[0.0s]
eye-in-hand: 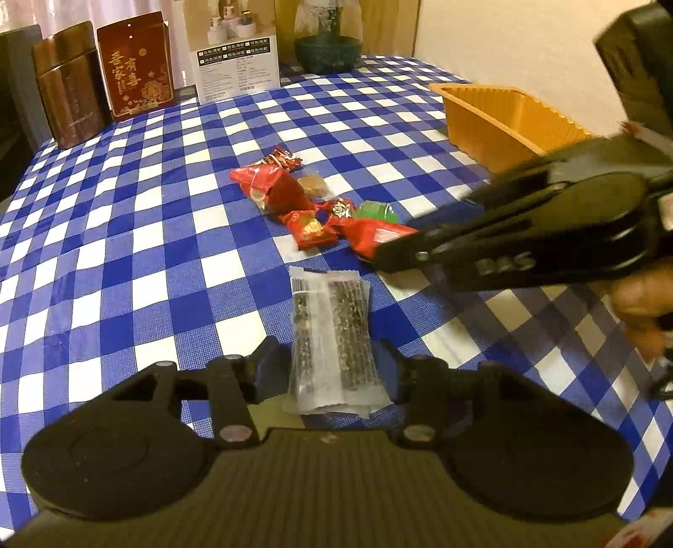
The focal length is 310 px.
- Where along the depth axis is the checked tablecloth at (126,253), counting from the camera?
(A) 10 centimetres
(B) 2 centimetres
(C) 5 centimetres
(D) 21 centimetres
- D
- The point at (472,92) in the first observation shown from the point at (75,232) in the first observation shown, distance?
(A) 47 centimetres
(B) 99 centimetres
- A
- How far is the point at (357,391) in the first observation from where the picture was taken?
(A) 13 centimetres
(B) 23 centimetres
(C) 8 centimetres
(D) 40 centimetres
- A
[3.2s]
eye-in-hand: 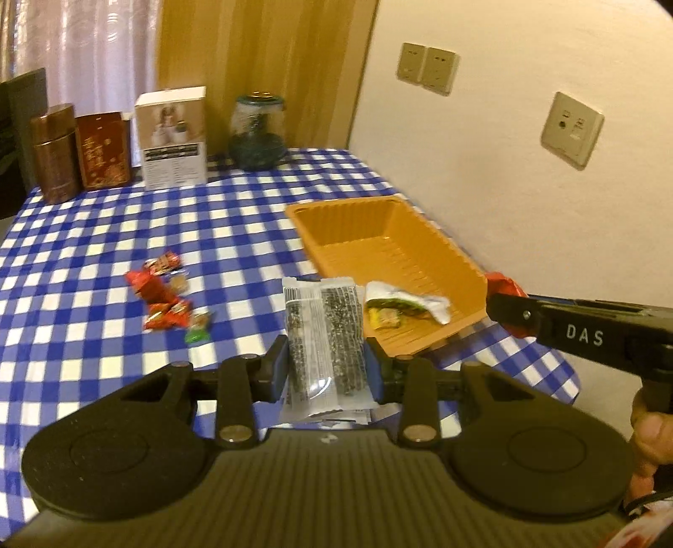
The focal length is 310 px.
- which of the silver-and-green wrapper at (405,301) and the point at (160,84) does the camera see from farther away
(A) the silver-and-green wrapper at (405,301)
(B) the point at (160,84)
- B
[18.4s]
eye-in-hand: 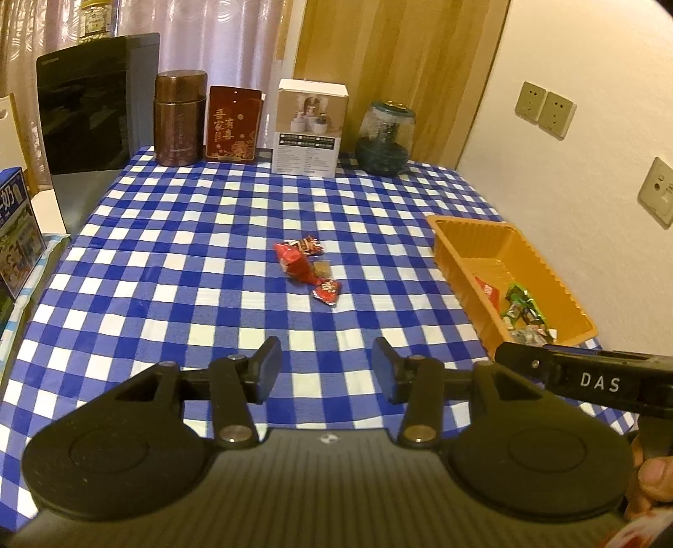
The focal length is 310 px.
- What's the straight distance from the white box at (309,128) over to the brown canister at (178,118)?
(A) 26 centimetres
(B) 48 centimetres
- A
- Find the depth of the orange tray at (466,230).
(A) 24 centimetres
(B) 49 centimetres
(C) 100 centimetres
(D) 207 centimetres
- B
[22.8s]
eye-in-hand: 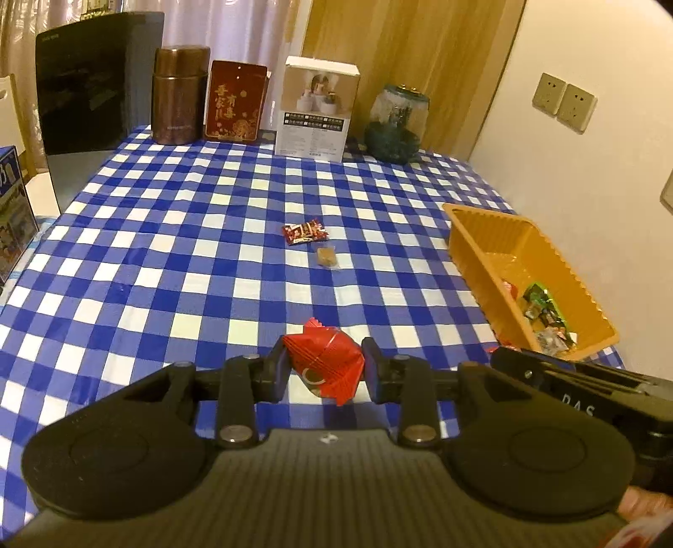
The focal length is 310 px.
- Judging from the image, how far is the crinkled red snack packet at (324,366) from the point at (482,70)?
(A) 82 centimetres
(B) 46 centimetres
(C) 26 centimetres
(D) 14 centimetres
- A
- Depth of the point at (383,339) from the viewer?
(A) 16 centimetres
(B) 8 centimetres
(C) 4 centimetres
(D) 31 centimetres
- D
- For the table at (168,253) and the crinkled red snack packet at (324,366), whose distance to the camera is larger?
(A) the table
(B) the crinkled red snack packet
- A
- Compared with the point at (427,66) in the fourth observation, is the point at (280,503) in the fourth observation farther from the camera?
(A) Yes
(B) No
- B
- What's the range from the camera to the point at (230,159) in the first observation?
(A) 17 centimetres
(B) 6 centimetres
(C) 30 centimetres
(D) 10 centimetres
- C
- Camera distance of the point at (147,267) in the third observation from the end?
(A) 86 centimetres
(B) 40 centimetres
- B
